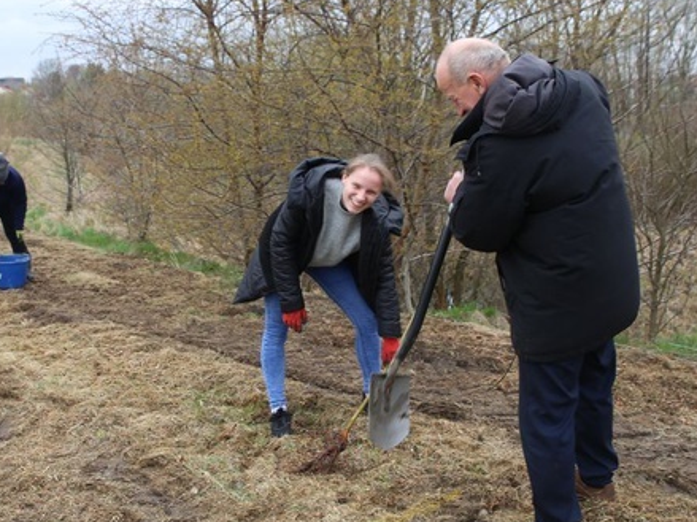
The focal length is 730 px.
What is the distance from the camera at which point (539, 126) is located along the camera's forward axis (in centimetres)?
245

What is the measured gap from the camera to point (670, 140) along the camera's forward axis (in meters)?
8.93

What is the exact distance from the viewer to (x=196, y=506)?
3297 millimetres

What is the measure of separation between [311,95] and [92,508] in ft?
13.8

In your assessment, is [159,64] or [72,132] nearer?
[159,64]

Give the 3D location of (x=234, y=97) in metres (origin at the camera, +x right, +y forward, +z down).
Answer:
(-1.14, 7.16, -1.62)

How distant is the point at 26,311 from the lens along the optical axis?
6576 millimetres

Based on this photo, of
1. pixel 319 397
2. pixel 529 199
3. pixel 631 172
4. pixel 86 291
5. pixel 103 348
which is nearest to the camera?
pixel 529 199

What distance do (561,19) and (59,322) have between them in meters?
5.11

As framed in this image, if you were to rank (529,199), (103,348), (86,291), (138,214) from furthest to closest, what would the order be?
(138,214) → (86,291) → (103,348) → (529,199)

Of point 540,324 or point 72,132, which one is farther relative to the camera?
point 72,132

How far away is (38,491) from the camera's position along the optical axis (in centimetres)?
341

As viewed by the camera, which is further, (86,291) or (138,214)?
(138,214)

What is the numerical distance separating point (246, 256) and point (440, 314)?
2.65 m

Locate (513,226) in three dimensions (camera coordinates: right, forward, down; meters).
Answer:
(0.56, 2.56, -0.12)

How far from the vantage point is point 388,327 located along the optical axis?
150 inches

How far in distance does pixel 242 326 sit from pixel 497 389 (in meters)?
2.46

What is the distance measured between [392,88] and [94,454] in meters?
4.04

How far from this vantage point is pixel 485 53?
2.66 metres

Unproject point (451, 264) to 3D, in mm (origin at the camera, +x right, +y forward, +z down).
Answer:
(1254, 9091, 41)

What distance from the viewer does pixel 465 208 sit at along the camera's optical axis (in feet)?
8.52

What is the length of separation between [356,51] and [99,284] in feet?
12.7

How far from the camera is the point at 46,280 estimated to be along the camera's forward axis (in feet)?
26.4
